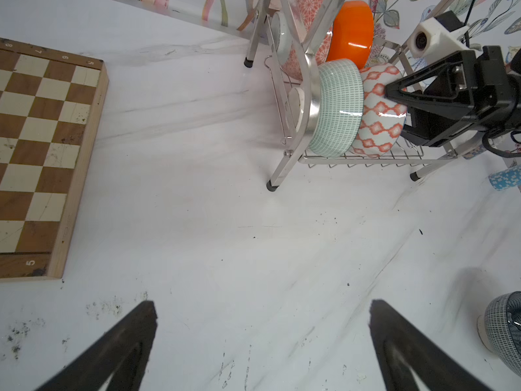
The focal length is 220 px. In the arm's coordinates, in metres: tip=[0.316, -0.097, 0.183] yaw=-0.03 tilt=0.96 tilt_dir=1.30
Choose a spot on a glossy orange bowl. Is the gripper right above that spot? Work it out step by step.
Glossy orange bowl: at (353, 26)
Spot straight below the gripper: (214, 307)
Gap right in the picture ≈ 0.135 m
Gap up in the picture ≈ 0.315 m
Picture right, in the arm's axes = (cos(yaw), sin(yaw)) = (cos(-0.03), sin(-0.03)) = (1.000, -0.030)
Picture up, in the arm's axes = (-sin(yaw), cos(yaw)) = (0.030, 1.000)
Move = gap right × picture right + gap up × picture up = 0.135 × (1.000, -0.030) + 0.315 × (0.030, 1.000) = (0.144, 0.311) m
Target = tip + move = (0.316, -0.097) + (0.144, 0.311) = (0.460, 0.214) m
Length of the move = √(0.144² + 0.311²) = 0.343 m
Lined up (within 0.02 m)? 0.343 ≥ 0.02, so no
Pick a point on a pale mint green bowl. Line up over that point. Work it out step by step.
Pale mint green bowl: at (340, 76)
Spot straight below the gripper: (214, 307)
Gap right in the picture ≈ 0.095 m
Gap up in the picture ≈ 0.208 m
Picture right, in the arm's axes = (cos(yaw), sin(yaw)) = (cos(-0.03), sin(-0.03)) = (1.000, -0.030)
Picture up, in the arm's axes = (-sin(yaw), cos(yaw)) = (0.030, 1.000)
Move = gap right × picture right + gap up × picture up = 0.095 × (1.000, -0.030) + 0.208 × (0.030, 1.000) = (0.101, 0.205) m
Target = tip + move = (0.316, -0.097) + (0.101, 0.205) = (0.417, 0.108) m
Length of the move = √(0.101² + 0.205²) = 0.229 m
Lined up before moving (within 0.02 m)? 0.229 ≥ 0.02, so no
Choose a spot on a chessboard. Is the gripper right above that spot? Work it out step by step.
Chessboard: at (29, 93)
Spot straight below the gripper: (214, 307)
Gap right in the picture ≈ -0.218 m
Gap up in the picture ≈ 0.193 m
Picture right, in the arm's axes = (cos(yaw), sin(yaw)) = (cos(-0.03), sin(-0.03)) = (1.000, -0.030)
Picture up, in the arm's axes = (-sin(yaw), cos(yaw)) = (0.030, 1.000)
Move = gap right × picture right + gap up × picture up = -0.218 × (1.000, -0.030) + 0.193 × (0.030, 1.000) = (-0.212, 0.200) m
Target = tip + move = (0.316, -0.097) + (-0.212, 0.200) = (0.104, 0.103) m
Length of the move = √((-0.212)² + 0.200²) = 0.291 m
Lined up (within 0.02 m)? 0.291 ≥ 0.02, so no
